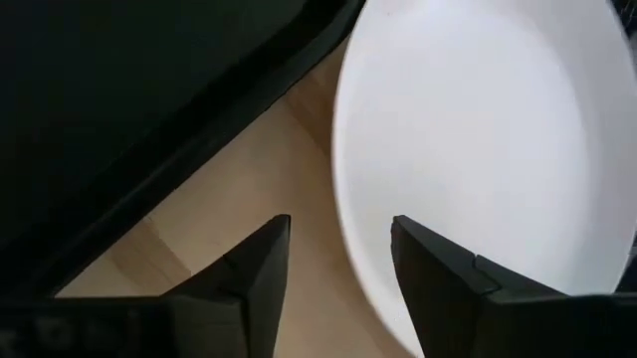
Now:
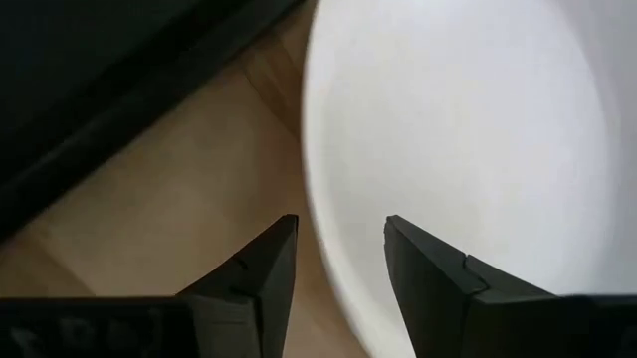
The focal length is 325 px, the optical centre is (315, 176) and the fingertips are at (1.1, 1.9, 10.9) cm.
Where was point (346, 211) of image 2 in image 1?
[362, 208]
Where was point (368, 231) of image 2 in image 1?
[380, 225]
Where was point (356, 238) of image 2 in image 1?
[371, 230]
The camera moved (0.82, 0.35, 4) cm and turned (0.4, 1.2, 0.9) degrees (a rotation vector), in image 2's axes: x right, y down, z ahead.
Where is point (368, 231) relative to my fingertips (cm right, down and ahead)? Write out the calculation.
Match in image 1: (380, 225)
Lens distortion: small
Without the rotation = (380, 225) rotated by (-0.4, -1.2, -0.9) degrees = (374, 226)
Parallax in x = 374 − 368 = 6 px, too small to triangulate
Estimated depth ≈ 13.4 cm
Right of the camera = (x − centre x) × depth / focal length = (368 − 315) × 13.4 / 325 = 2.2 cm
Down from the camera = (y − centre y) × depth / focal length = (231 − 176) × 13.4 / 325 = 2.3 cm
From the fingertips = (right, down, depth) − fingertips = (2.2, 2.3, 13.4) − (1.1, 1.9, 10.9) = (1.1, 0.4, 2.5) cm
If I closed now, would that point be between the fingertips? no
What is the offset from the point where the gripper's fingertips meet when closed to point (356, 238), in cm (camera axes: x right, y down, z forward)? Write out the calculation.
Match in image 1: (371, 230)
Lens distortion: small
Without the rotation = (371, 230) rotated by (-0.4, -1.2, -0.9) degrees = (365, 231)
Parallax in x = 365 − 356 = 9 px, too small to triangulate
Estimated depth ≈ 13.2 cm
Right of the camera = (x − centre x) × depth / focal length = (356 − 315) × 13.2 / 325 = 1.7 cm
Down from the camera = (y − centre y) × depth / focal length = (238 − 176) × 13.2 / 325 = 2.5 cm
From the fingertips = (right, down, depth) − fingertips = (1.7, 2.5, 13.2) − (1.1, 1.9, 10.9) = (0.6, 0.6, 2.3) cm
If I closed now, would that point be between the fingertips? no
